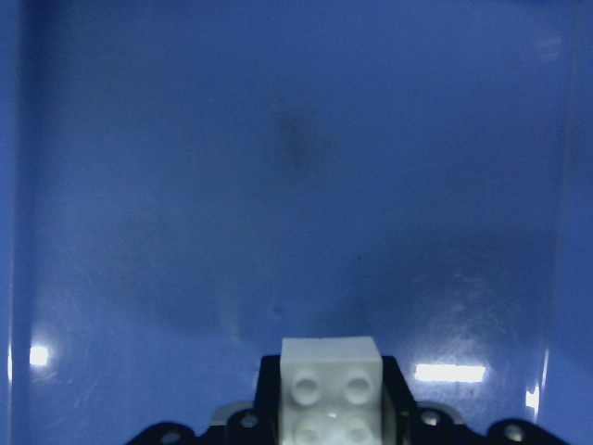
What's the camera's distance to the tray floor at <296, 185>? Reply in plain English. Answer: The distance between the lens and the tray floor at <296, 185> is 17 cm.
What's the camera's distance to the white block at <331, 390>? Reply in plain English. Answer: The distance between the lens and the white block at <331, 390> is 13 cm.
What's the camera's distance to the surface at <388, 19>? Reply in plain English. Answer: The distance between the lens and the surface at <388, 19> is 17 cm.
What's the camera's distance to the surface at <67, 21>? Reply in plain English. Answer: The distance between the lens and the surface at <67, 21> is 17 cm.
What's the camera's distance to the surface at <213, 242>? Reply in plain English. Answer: The distance between the lens and the surface at <213, 242> is 17 cm.
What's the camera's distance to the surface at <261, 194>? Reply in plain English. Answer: The distance between the lens and the surface at <261, 194> is 17 cm.
